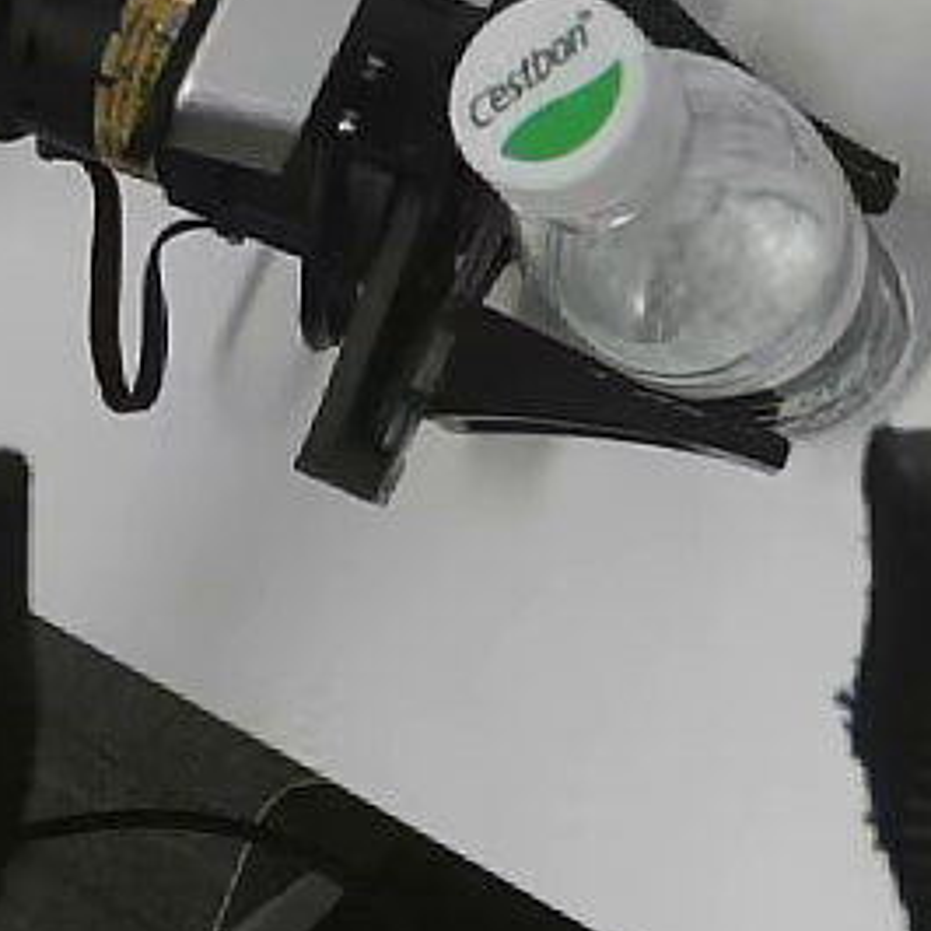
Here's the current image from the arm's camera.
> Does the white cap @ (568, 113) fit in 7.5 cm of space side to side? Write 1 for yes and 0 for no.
1
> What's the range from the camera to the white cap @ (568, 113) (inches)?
9.9 in
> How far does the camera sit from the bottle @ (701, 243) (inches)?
11.6 in
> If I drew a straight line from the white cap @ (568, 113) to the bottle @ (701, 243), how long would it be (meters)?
0.054 m
